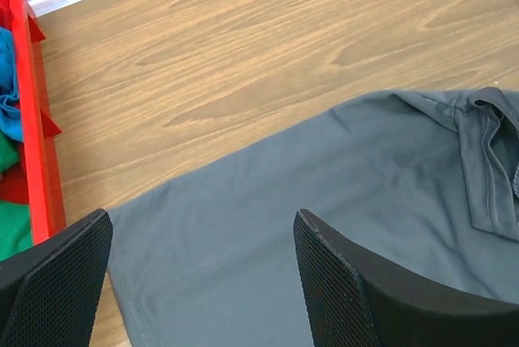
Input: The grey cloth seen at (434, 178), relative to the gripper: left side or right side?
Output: Right, no doubt.
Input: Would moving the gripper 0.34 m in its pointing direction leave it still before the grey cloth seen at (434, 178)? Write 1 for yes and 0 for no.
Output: 0
